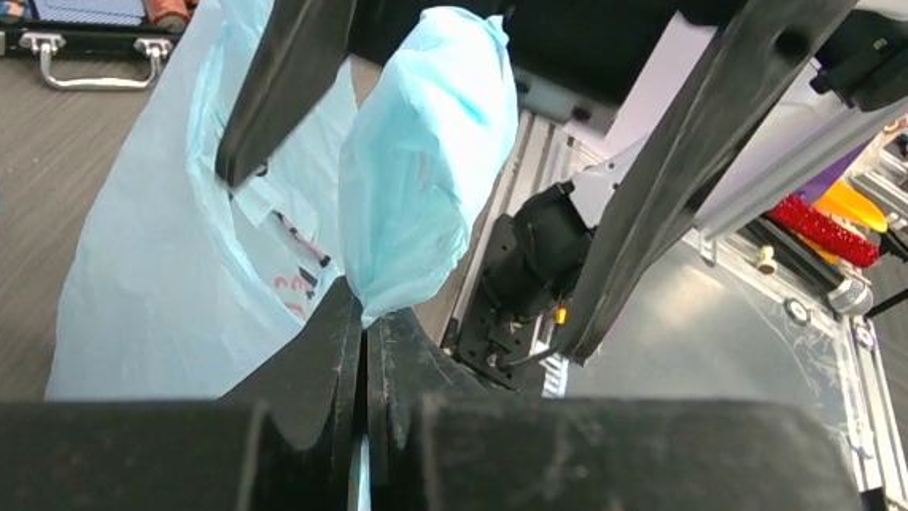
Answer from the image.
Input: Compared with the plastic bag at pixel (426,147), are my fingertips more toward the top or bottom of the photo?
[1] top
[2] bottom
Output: [2]
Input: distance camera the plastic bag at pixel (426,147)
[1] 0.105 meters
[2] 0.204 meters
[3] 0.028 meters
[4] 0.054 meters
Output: [1]
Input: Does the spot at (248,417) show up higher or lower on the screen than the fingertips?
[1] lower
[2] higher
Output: [1]
